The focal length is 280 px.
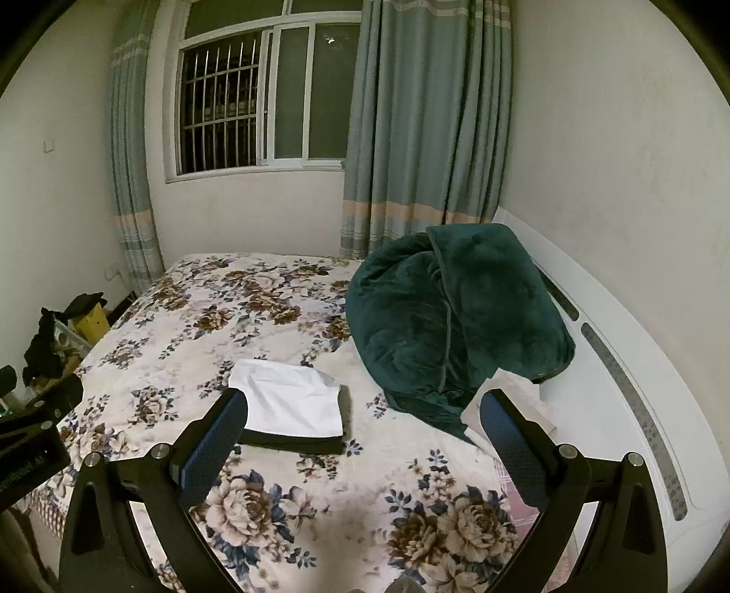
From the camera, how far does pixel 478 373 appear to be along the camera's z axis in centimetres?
82.2

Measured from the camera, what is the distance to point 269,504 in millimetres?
529

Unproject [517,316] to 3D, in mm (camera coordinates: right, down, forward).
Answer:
(490, 33, 796)

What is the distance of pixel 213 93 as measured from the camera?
1352 mm

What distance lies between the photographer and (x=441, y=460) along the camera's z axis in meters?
0.670

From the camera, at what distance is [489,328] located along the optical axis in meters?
0.833

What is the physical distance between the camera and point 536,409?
0.703 m

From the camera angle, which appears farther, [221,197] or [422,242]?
[221,197]

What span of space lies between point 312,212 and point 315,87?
0.842m

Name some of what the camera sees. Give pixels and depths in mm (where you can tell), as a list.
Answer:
- black garment (292,441): 649 mm
- white headboard (616,356)

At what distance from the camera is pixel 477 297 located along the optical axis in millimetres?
886

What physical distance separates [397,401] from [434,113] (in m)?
1.454

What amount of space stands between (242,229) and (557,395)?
1.951 m

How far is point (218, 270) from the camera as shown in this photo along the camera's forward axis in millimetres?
1422

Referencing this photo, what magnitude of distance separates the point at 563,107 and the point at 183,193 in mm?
2290

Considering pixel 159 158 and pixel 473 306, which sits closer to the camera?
pixel 473 306

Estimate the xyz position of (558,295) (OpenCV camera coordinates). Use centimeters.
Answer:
(72.1, -3.9, 85.3)

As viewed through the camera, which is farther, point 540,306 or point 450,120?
point 450,120
